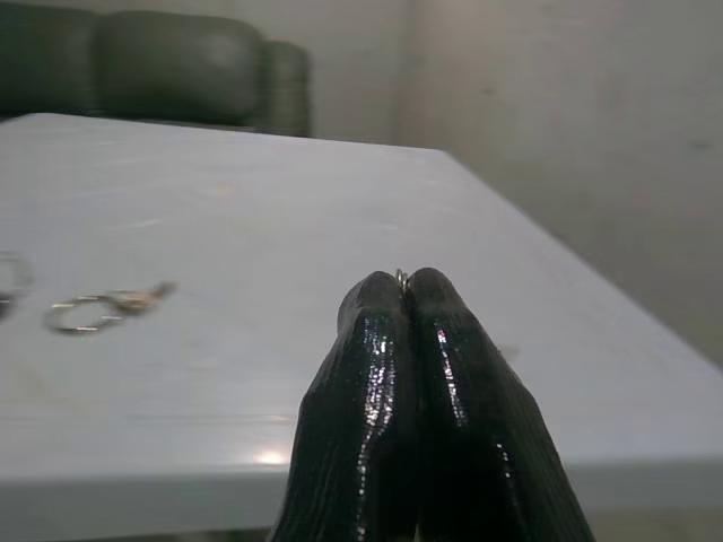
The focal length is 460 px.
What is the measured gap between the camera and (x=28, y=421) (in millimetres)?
205

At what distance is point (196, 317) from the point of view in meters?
0.290

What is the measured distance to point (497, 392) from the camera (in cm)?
6.3

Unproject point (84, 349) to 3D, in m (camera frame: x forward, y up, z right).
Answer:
(0.252, -0.047, -0.154)

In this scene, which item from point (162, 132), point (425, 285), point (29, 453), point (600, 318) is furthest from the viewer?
point (162, 132)

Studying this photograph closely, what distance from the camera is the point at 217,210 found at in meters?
0.462

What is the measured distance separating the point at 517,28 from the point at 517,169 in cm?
28.6

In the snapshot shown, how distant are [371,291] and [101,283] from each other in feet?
0.949

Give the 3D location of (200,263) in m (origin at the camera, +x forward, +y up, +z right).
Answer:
(0.355, 0.001, -0.124)

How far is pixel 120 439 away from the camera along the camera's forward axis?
0.200m

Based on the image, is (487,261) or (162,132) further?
(162,132)

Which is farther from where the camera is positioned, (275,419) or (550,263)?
(550,263)

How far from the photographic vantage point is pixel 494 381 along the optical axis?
0.210 ft

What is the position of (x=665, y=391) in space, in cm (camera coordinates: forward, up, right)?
(27.1, -7.6, 18.4)

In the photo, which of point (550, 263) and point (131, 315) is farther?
point (550, 263)

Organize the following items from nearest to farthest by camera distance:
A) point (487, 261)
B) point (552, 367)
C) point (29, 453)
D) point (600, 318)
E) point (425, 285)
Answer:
point (425, 285) < point (29, 453) < point (552, 367) < point (600, 318) < point (487, 261)

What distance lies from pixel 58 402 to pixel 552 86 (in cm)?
87.3

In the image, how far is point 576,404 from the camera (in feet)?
0.830

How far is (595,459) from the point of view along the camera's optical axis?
0.228 metres

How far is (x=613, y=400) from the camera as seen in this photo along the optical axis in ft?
0.850

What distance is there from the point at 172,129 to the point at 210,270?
682 millimetres

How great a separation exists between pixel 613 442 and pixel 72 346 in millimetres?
294

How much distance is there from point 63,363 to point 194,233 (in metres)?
0.184
